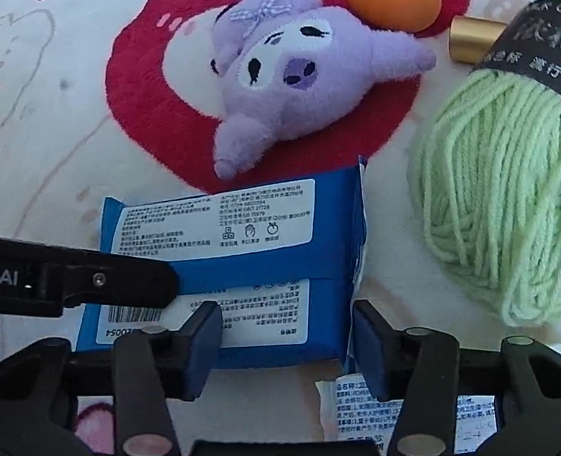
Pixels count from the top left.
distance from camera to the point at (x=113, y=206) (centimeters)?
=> ~20.5 cm.
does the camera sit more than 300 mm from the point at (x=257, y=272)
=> No.
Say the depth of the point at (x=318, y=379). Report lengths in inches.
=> ~6.3 in.
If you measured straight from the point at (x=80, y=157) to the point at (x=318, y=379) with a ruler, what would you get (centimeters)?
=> ~18.6 cm.
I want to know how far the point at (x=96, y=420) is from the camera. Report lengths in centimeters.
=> ~16.6 cm.
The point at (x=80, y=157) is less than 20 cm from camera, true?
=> No.
